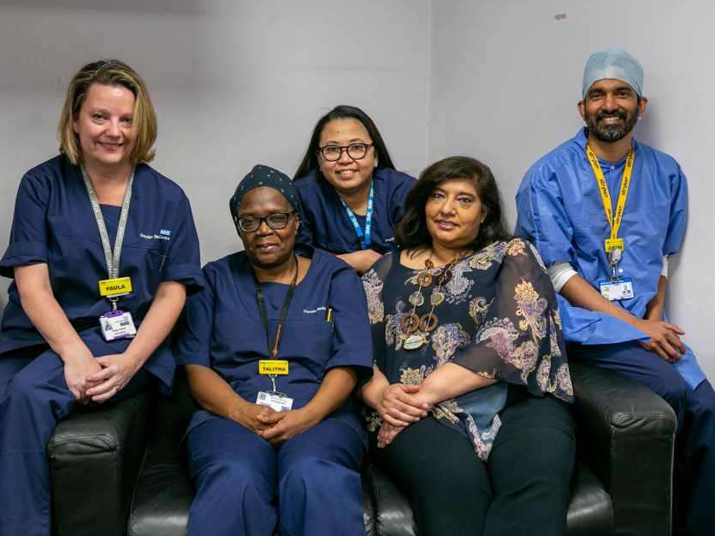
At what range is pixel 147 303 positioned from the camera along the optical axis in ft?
7.94

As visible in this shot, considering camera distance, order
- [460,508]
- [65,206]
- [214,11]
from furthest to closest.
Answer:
[214,11] > [65,206] > [460,508]

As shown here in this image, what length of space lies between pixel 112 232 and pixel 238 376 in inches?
23.9

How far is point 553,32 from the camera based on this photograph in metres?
3.13

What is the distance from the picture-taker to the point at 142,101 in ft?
7.80

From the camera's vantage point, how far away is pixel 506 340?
2.23 metres

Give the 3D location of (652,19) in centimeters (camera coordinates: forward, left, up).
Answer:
(269, -107, 90)

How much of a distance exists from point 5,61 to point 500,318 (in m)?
2.14

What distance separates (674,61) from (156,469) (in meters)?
2.22

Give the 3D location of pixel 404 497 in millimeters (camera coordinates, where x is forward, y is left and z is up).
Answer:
(2131, -136, -656)

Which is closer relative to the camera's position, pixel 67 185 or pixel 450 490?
pixel 450 490

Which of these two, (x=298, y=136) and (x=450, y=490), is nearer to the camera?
(x=450, y=490)

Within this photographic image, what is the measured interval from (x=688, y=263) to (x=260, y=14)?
6.89 feet

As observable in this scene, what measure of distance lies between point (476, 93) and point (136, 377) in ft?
6.98

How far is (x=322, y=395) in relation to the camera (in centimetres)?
228

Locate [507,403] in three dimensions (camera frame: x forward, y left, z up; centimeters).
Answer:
(233, -47, -43)

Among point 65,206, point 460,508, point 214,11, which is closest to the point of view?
point 460,508

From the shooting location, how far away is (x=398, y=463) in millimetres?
2164

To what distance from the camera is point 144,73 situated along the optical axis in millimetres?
3171

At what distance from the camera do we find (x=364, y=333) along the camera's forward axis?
2402 millimetres

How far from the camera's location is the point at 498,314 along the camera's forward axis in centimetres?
229

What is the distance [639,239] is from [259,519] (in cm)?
163

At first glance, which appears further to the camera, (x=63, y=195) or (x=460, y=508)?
(x=63, y=195)
